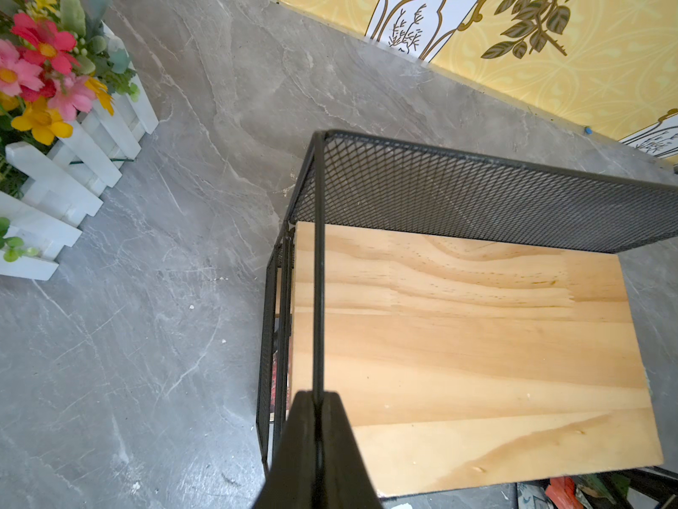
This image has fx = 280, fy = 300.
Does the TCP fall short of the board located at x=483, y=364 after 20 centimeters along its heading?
no
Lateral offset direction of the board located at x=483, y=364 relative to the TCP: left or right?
right
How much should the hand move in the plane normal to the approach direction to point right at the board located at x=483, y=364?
11.6 centimeters to the right, 6.5 centimeters down
